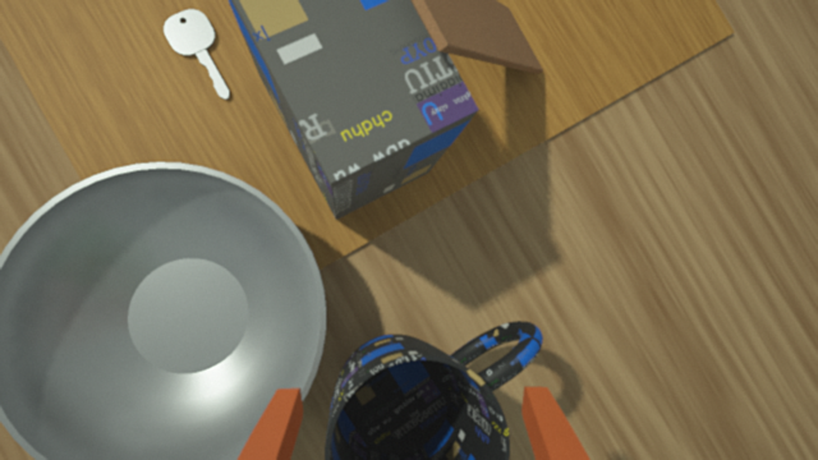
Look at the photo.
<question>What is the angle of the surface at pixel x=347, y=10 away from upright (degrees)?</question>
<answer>90°</answer>
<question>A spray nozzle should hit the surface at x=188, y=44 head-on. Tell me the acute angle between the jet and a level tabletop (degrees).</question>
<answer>90°</answer>
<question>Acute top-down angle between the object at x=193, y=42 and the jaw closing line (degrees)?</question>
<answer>60°</answer>
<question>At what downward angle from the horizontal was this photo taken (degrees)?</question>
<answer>80°</answer>
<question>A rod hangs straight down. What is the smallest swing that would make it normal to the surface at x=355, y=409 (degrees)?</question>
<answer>0°</answer>
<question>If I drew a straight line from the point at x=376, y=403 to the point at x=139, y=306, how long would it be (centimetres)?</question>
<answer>13.9 cm</answer>
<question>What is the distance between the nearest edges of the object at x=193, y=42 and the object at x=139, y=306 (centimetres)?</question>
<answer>5.9 cm</answer>
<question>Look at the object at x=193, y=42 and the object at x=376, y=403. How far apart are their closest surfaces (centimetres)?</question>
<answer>16.2 cm</answer>
